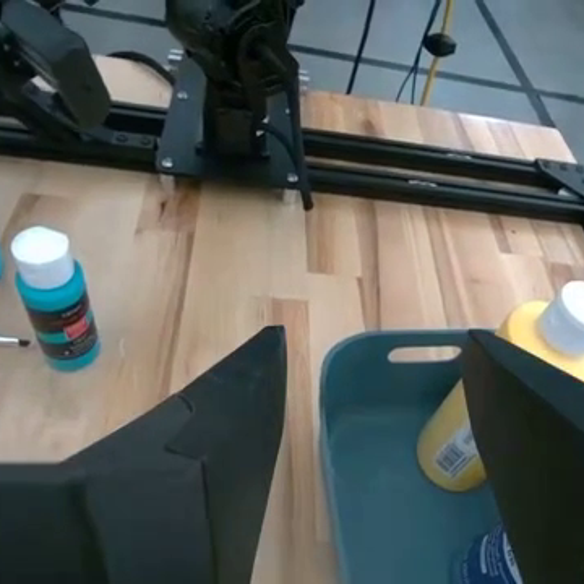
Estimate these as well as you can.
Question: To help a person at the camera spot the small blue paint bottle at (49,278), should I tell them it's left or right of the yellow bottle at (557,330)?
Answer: left

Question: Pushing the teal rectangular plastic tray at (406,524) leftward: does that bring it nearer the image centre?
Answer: yes

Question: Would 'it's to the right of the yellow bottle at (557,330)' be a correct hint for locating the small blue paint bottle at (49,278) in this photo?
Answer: no

